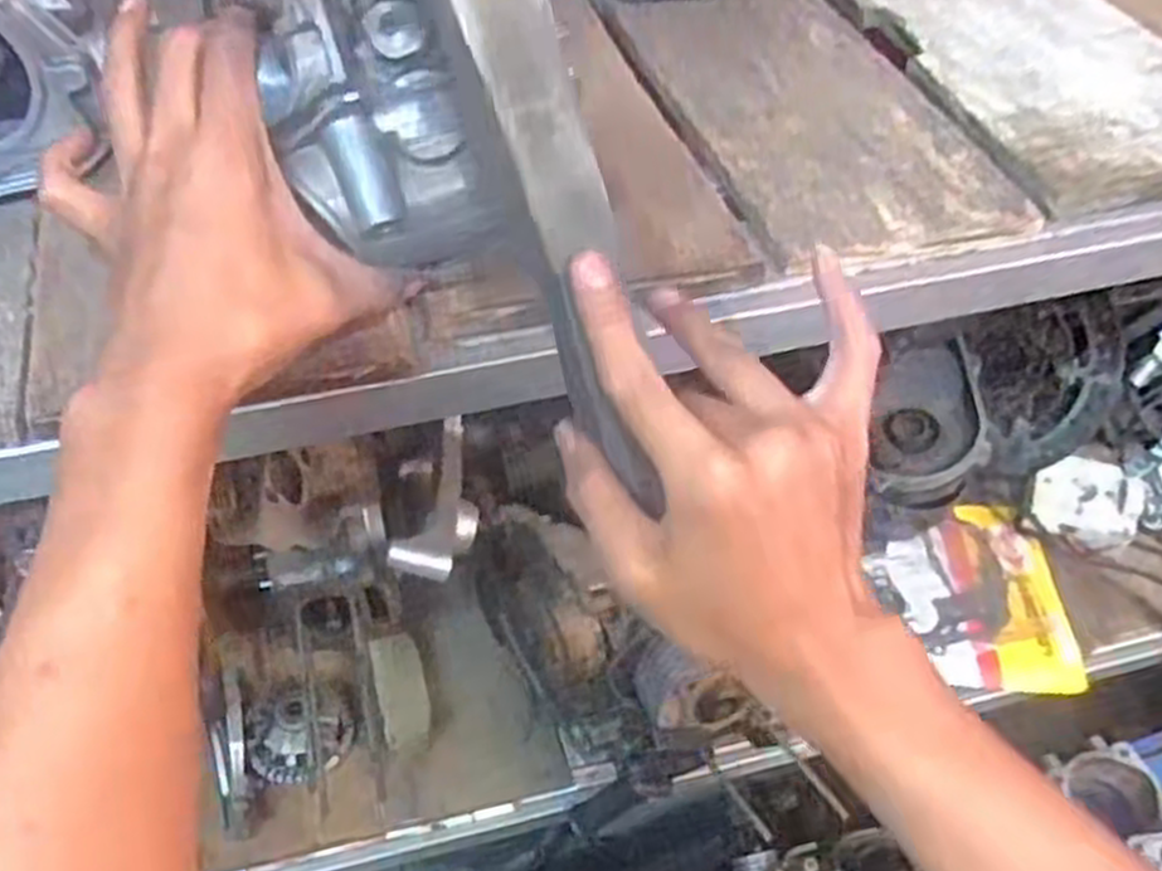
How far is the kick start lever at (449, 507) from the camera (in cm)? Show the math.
Edges: (459, 416), (390, 570)
True size ≈ 14.8 cm
Size in the image = √((459 - 390)² + (570 - 416)²) = 169 px
Focal length ≈ 1000 px
Distance from the camera = focal length · true size / size in the image = 1000 · 14.8 / 169 = 87.6 cm
